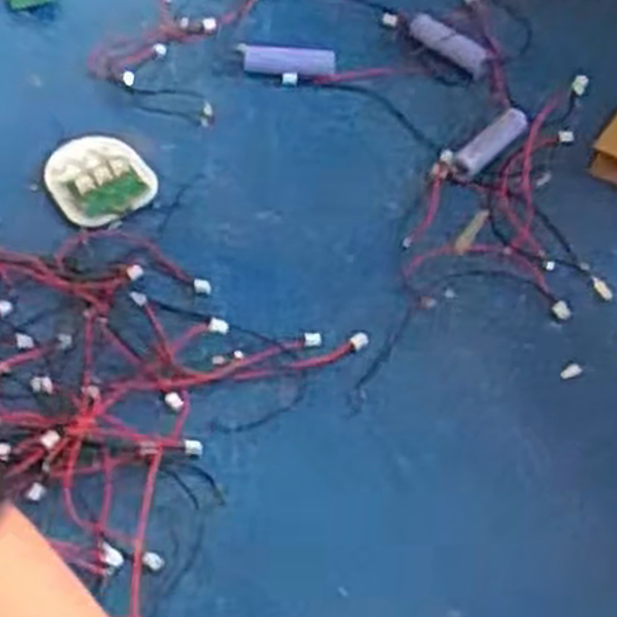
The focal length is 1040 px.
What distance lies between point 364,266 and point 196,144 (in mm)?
122

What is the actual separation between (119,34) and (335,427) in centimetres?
28.3

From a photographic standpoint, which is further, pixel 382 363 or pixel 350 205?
pixel 350 205

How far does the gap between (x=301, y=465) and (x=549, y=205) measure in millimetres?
189

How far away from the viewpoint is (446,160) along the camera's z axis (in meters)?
0.54

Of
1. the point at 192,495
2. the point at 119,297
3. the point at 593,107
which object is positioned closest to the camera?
the point at 192,495

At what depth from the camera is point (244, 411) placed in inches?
18.12

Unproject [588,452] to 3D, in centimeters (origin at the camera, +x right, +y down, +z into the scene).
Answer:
(12.3, 6.3, 45.5)

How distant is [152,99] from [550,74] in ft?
0.70

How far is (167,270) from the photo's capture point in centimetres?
50.9

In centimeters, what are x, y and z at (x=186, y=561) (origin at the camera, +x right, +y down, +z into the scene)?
(-5.0, 10.5, 42.0)

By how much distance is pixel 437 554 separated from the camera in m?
0.43

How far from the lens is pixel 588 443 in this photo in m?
0.46

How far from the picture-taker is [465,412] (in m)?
0.47

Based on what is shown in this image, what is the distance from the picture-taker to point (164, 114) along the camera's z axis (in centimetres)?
57.1

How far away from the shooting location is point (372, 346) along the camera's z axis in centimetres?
47.9

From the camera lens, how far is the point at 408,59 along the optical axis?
1.932ft

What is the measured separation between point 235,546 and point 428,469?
92mm

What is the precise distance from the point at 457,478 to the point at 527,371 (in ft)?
0.21

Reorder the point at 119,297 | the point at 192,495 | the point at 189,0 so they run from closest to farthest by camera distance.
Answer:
the point at 192,495 < the point at 119,297 < the point at 189,0

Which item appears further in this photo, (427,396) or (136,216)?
(136,216)

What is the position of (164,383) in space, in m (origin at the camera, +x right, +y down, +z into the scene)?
(-0.065, 0.034, 0.465)
